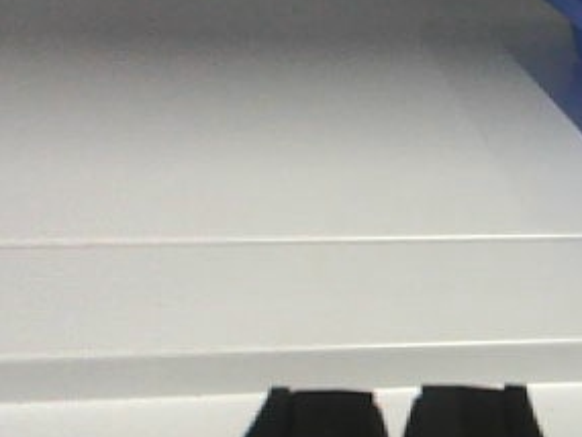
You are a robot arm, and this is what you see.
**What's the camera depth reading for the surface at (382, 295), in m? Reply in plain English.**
The camera is 0.239 m from the surface at (382, 295).

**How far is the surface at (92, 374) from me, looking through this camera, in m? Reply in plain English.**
0.212 m, roughly.

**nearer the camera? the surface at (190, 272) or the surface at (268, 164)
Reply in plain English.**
The surface at (190, 272) is the nearer one.

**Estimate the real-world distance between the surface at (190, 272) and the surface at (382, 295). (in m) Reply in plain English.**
Estimated: 0.048 m.

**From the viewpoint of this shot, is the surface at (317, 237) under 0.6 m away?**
Yep

